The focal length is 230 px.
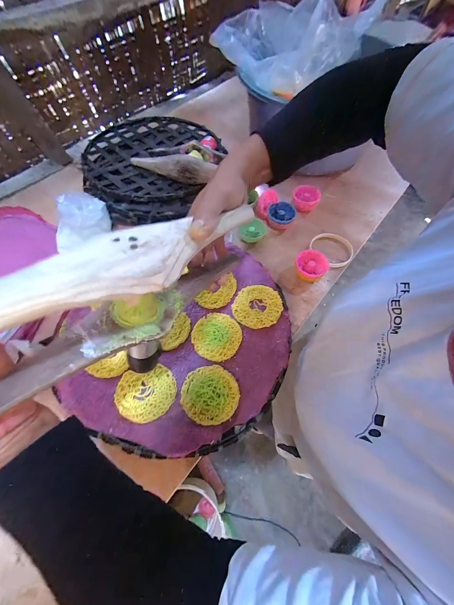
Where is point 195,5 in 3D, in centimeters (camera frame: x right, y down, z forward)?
(-10.3, -98.5, 76.3)

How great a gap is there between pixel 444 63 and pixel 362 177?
0.449m

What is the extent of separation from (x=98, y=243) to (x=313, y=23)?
1.839ft

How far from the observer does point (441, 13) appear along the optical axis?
145.8 centimetres

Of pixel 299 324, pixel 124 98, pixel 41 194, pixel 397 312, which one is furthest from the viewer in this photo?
pixel 124 98

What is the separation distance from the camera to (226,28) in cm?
57.6

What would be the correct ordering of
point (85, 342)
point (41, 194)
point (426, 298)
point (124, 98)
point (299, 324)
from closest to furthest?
1. point (85, 342)
2. point (426, 298)
3. point (299, 324)
4. point (41, 194)
5. point (124, 98)

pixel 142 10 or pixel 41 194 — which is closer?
pixel 41 194

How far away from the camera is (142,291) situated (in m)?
0.155

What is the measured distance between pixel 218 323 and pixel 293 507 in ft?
3.688

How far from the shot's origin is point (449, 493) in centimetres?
13.9

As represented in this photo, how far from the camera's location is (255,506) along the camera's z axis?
990mm

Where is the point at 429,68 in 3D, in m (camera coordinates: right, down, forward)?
(0.183, -0.212, 0.208)

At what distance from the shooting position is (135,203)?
528 mm

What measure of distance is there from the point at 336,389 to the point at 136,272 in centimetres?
25.0

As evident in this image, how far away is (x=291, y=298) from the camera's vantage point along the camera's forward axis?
451mm

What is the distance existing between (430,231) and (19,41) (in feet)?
3.243

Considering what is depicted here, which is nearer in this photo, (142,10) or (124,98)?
(142,10)

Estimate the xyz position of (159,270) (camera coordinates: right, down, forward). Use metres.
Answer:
(-0.048, -0.022, 0.162)

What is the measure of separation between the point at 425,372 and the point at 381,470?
8.6cm

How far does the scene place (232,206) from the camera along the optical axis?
22.9 cm

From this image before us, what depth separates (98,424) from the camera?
12.00 inches

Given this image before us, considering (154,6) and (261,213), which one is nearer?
(261,213)
